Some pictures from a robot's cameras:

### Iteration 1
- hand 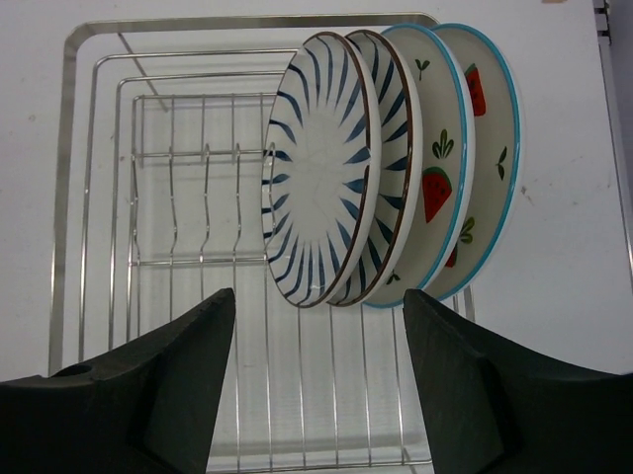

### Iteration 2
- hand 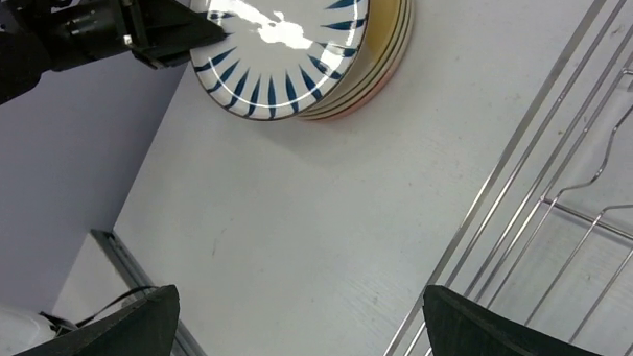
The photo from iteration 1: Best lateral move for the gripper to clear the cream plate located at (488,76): left.
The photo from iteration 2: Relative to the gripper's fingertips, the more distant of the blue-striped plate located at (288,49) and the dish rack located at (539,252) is the blue-striped plate.
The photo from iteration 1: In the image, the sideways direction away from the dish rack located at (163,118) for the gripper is right.
